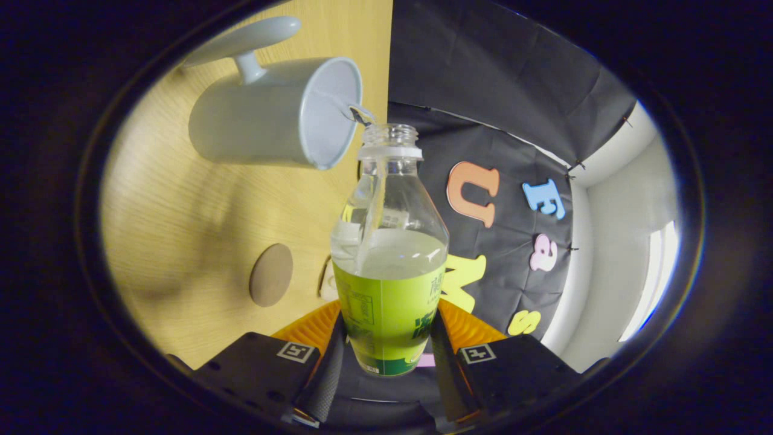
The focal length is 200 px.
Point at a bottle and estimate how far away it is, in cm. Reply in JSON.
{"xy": [390, 233], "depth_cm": 8.2}
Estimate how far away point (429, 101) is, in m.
0.832
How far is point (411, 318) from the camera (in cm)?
8.7
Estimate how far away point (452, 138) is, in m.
0.850
